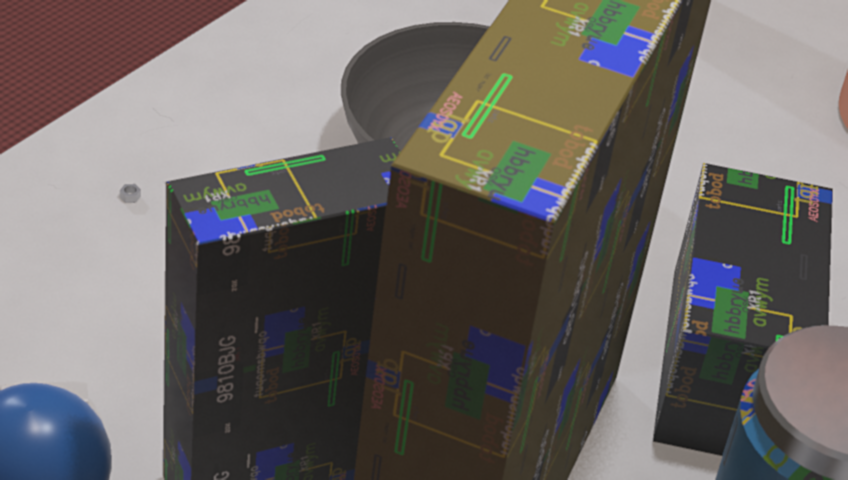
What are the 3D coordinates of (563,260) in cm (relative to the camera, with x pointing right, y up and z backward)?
(4.7, -0.7, -61.3)

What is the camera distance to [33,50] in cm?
230.4

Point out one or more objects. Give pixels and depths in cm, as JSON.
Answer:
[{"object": "nut", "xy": [130, 189], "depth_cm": 96.1}]

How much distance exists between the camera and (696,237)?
867mm

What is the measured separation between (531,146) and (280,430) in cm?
23.2

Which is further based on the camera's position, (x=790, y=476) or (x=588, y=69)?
(x=790, y=476)

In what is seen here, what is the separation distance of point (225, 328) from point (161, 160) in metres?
0.285

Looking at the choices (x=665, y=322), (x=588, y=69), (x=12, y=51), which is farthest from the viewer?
(x=12, y=51)

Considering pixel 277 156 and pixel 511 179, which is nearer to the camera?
pixel 511 179

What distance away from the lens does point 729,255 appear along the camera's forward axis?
2.820 ft

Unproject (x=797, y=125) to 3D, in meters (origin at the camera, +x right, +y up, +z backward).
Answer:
(0.217, 0.067, -1.066)

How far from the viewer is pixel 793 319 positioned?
831mm

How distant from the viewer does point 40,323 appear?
2.907 ft

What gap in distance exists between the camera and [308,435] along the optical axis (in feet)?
2.573

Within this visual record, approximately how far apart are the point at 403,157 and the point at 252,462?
240 millimetres

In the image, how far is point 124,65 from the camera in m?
2.300

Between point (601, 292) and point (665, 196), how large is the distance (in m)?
0.283

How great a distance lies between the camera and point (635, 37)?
0.646 m
